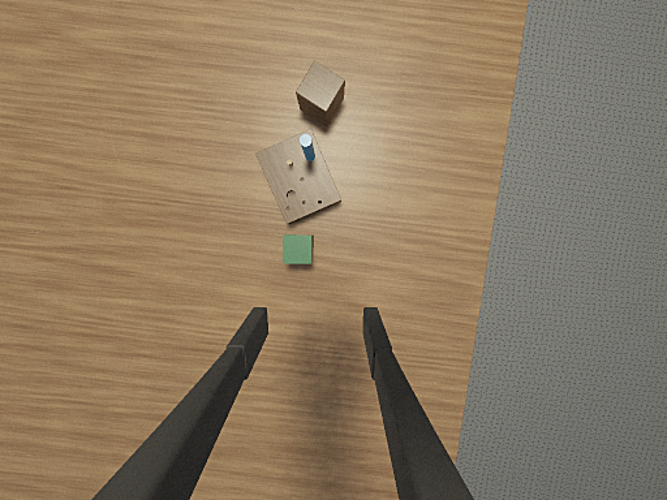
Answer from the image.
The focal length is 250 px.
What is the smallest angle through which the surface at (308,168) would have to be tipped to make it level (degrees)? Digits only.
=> 0
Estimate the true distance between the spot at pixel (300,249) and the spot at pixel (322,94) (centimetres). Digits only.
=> 17.4
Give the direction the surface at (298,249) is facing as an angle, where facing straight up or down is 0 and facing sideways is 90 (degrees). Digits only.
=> 0
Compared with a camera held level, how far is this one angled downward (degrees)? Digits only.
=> 86
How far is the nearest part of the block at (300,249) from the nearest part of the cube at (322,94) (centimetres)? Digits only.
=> 13.8
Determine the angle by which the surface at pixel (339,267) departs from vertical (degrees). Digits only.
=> 90
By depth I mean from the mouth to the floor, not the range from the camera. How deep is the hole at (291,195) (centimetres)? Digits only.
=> 0.7
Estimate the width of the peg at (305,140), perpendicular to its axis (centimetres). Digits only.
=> 1.2
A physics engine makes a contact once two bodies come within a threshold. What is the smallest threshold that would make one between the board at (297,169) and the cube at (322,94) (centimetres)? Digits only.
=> 1.7
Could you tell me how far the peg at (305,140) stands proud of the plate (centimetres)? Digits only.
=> 5.1
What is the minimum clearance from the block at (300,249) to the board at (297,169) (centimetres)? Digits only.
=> 1.3
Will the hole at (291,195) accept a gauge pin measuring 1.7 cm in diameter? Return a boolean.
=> False
